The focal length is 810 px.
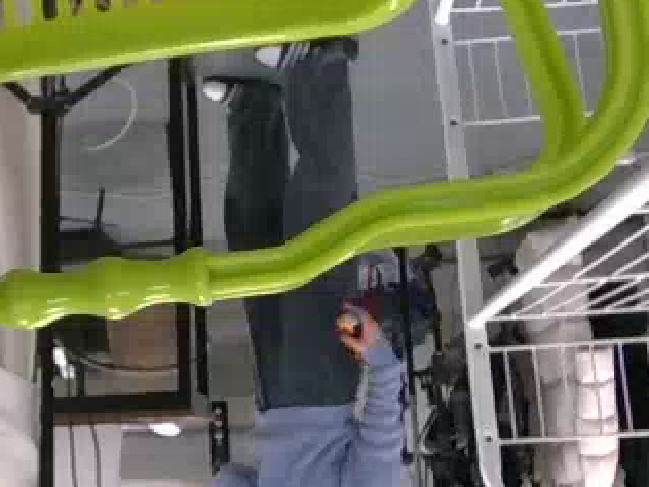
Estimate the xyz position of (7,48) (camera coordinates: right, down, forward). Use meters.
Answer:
(-0.130, -0.080, 0.324)

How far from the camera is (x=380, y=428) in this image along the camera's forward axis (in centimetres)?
176.7

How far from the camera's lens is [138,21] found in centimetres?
33.1

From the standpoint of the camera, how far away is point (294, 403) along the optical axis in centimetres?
181.2

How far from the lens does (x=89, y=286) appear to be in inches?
7.48

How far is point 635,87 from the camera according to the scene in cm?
19.1

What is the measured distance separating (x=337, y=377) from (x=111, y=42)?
5.034ft

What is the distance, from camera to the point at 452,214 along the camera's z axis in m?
0.203

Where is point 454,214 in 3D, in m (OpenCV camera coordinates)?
(0.031, -0.007, 0.203)

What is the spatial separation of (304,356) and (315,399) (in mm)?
100

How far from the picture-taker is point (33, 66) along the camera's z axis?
324 mm

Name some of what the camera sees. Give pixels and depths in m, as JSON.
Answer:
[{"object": "basket", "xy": [118, 27], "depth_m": 0.329}]

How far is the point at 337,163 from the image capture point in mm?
1797
